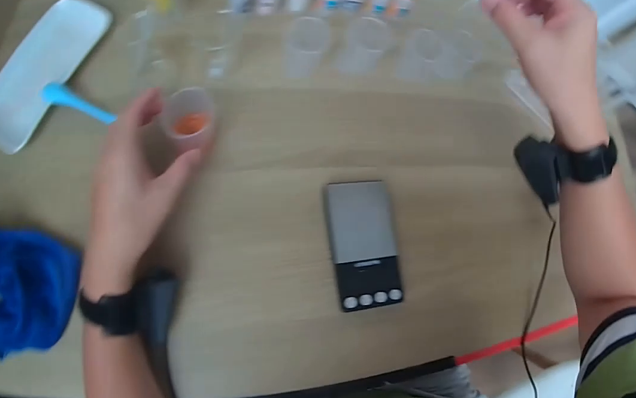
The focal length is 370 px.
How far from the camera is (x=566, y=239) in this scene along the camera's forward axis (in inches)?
12.36

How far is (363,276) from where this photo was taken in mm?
385

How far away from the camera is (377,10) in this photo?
467 mm

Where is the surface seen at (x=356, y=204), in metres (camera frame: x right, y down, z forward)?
(0.043, 0.006, 0.405)

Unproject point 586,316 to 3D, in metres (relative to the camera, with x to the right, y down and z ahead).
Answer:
(0.294, 0.135, 0.316)

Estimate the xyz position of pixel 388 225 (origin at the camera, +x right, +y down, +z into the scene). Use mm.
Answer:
(78, 30, 403)

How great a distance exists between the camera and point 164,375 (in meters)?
0.323

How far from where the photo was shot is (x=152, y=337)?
306 mm

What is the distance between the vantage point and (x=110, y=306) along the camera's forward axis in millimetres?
272

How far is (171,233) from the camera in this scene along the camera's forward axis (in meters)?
0.315

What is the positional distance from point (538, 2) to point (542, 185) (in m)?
0.176

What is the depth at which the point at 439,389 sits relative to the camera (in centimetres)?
44.6

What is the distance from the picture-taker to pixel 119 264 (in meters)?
0.274
